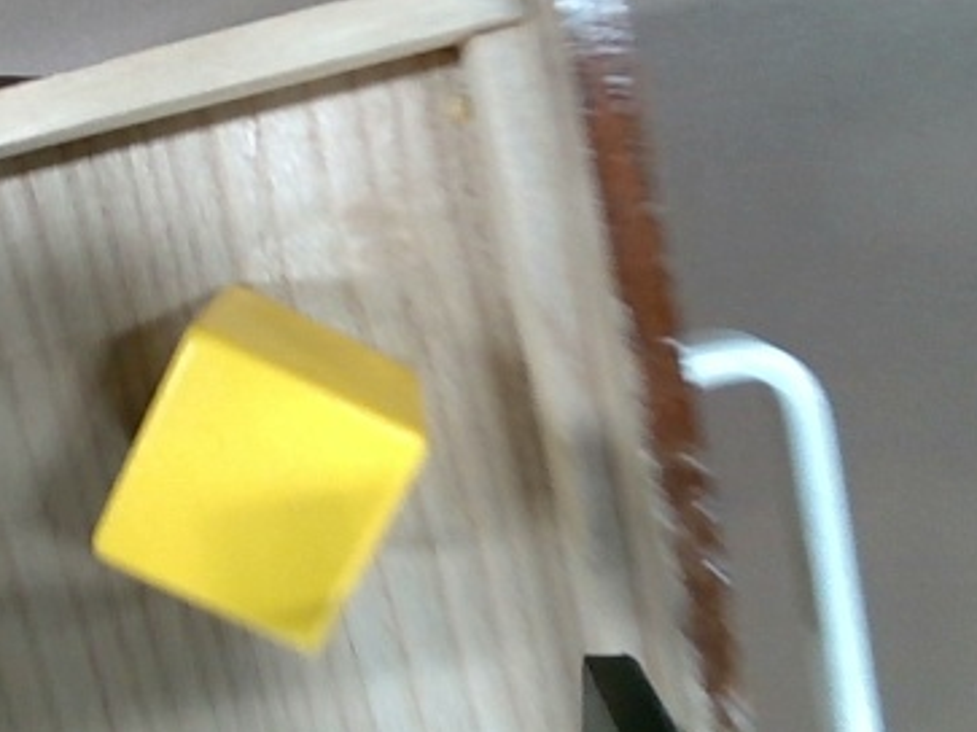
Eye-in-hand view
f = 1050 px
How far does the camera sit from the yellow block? I'd estimate 17.6 centimeters.
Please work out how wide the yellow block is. The yellow block: about 4.6 centimeters.
